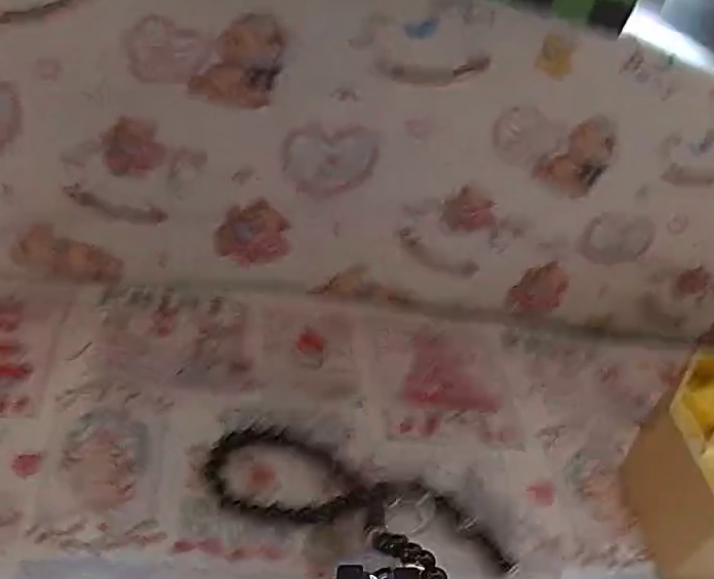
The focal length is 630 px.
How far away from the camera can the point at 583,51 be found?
0.208 meters

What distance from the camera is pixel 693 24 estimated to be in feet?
0.813

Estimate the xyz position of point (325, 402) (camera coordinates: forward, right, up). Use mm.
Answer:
(219, -11, -39)

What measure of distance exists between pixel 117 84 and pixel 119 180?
3.9 cm

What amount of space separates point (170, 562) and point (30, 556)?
0.135 feet

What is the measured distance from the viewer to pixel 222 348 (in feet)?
0.758

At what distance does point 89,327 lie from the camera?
8.79 inches

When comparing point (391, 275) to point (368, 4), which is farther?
point (391, 275)

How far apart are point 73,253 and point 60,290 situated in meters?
0.016

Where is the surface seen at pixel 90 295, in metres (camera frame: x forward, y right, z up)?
(0.239, -0.107, 0.001)

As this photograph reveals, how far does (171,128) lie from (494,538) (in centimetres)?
17.7

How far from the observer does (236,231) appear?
9.59 inches

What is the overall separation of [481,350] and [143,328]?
13.8 cm

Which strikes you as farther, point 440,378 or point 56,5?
point 440,378

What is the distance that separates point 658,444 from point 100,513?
18.8 centimetres

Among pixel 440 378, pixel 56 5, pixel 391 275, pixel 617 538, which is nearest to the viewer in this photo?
pixel 56 5

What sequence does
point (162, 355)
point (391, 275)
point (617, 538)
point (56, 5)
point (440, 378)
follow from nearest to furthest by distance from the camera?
point (56, 5) → point (617, 538) → point (162, 355) → point (440, 378) → point (391, 275)

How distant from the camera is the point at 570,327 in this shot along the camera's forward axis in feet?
0.980

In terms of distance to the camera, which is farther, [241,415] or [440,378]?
[440,378]

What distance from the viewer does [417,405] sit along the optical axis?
0.226 m

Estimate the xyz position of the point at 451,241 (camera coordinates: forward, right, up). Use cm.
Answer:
(26.0, 3.9, 2.1)

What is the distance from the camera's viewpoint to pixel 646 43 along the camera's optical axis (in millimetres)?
210

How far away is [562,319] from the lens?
0.975 ft
